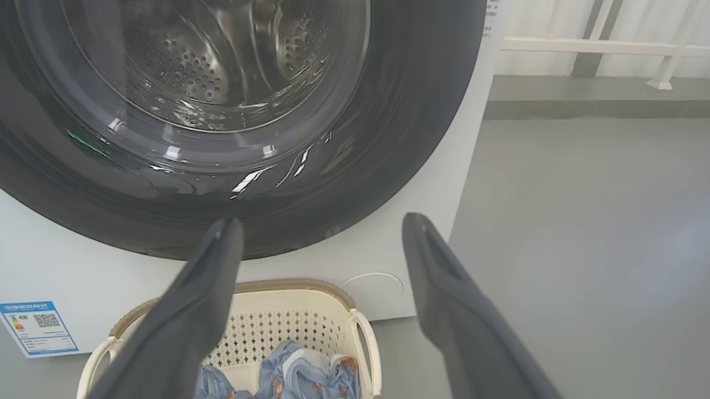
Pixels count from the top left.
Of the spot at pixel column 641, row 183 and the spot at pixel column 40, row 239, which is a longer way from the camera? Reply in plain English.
The spot at pixel column 641, row 183 is further.

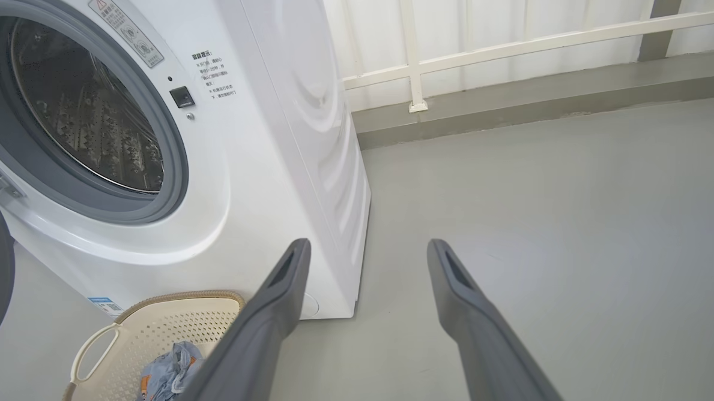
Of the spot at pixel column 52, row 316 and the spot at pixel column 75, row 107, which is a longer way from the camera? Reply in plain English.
The spot at pixel column 52, row 316 is further.

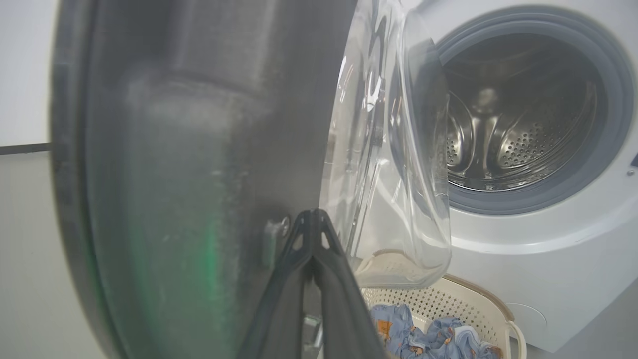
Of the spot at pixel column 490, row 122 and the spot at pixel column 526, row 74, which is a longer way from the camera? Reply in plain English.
The spot at pixel column 490, row 122 is further.

